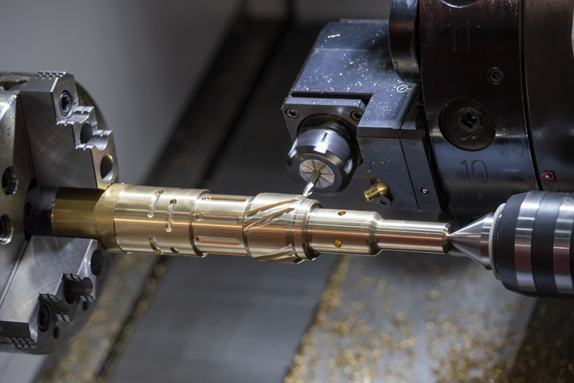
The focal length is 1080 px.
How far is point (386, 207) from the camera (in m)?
0.803
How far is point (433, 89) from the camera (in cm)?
71.9
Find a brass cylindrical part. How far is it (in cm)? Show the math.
Position in the image: (233, 225)
Edge pixels: (52, 212), (445, 238)
Size in pixels = √((445 - 52)² + (238 - 212)²) = 394 px
True size ≈ 27.0 cm
Distance = focal length · true size / size in pixels = 1080 · 27.0 / 394 = 74.0 cm
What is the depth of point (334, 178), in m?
0.800
